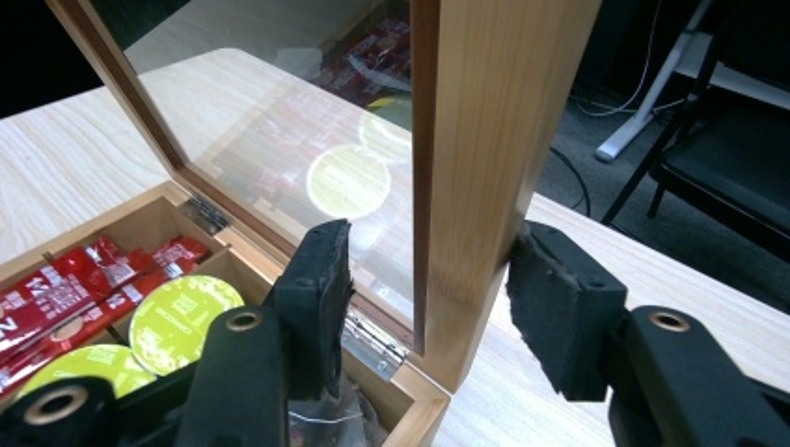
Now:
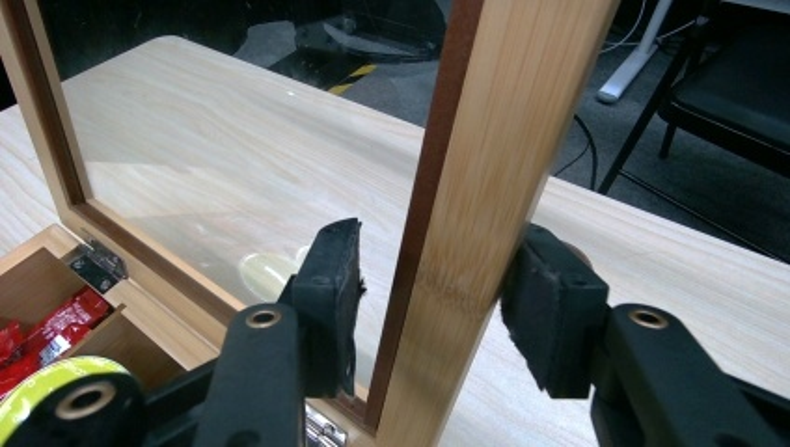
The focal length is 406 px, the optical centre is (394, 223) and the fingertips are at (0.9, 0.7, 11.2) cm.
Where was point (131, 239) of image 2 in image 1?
[225, 199]
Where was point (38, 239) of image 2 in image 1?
[158, 190]
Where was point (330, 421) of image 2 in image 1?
[391, 342]
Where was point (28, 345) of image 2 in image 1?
[147, 268]
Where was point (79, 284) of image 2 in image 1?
[190, 227]
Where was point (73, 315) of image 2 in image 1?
[180, 252]
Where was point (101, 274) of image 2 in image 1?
[208, 222]
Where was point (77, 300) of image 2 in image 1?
[180, 242]
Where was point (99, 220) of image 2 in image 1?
[197, 183]
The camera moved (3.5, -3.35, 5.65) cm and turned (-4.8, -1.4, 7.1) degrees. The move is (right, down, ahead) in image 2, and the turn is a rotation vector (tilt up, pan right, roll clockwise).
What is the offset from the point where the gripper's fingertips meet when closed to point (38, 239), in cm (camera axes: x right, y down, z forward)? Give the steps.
Match in image 1: (158, 190)
Lens distortion: small
Without the rotation = (158, 190) rotated by (4.8, 1.4, -7.1) degrees = (165, 185)
Parallax in x = 165 - 38 = 127 px
Pixels from centre = 165 - 394 = -229 px
Depth = (focal length × move right - pixels from centre × move ahead) / parallax = (406 × 3.5 - (-229) × 5.65) / 127 = (1421 - (-1293.85)) / 127 = 2714.85 / 127 = 21.4 cm
Right of the camera ≈ -19.0 cm
Down from the camera ≈ 0.9 cm
Offset = (right, down, depth) - fingertips = (-19.0, 0.9, 21.4) - (0.9, 0.7, 11.2) = (-19.9, 0.2, 10.2) cm
Would closing now pinch that exact spot? no
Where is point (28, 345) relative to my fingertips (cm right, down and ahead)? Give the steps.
Match in image 1: (147, 268)
Lens distortion: small
Without the rotation = (147, 268) rotated by (4.8, 1.4, -7.1) degrees = (168, 262)
Parallax in x = 168 - 28 = 140 px
Pixels from centre = 168 - 394 = -226 px
Depth = (focal length × move right - pixels from centre × move ahead) / parallax = (406 × 3.5 - (-226) × 5.65) / 140 = (1421 - (-1276.9)) / 140 = 2697.9 / 140 = 19.3 cm
Right of the camera = (x - centre x) × depth / focal length = (28 - 394) × 19.3 / 406 = -17.4 cm
Down from the camera = (y - centre y) × depth / focal length = (345 - 223) × 19.3 / 406 = 5.8 cm
Offset = (right, down, depth) - fingertips = (-17.4, 5.8, 19.3) - (0.9, 0.7, 11.2) = (-18.3, 5.1, 8.1) cm
Would closing now pinch that exact spot? no
